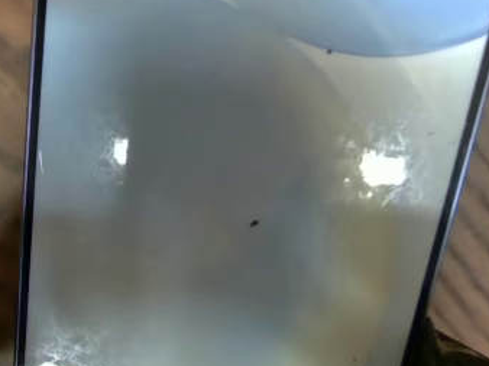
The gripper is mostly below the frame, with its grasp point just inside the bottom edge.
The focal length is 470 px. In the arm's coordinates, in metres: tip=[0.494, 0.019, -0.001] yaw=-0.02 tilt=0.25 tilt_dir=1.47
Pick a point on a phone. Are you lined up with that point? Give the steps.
Phone: pixel (265, 51)
Spot straight below the gripper: (177, 349)
Offset right in the image: about 0.014 m
Offset up in the image: about 0.058 m
Image right, in the arm's axes = (cos(yaw), sin(yaw)) = (cos(-0.02), sin(-0.02)) = (1.000, -0.020)
Image up, in the arm's axes = (-sin(yaw), cos(yaw)) = (0.020, 1.000)
Move = offset right * image right + offset up * image up = 0.014 * (1.000, -0.020) + 0.058 * (0.020, 1.000) = (0.015, 0.058) m
Goal = tip + move = (0.494, 0.019) + (0.015, 0.058) = (0.509, 0.077) m
Length of the move = sqrt(0.015^2 + 0.058^2) = 0.060 m
Lined up (within 0.02 m)? 0.060 >= 0.02, so no
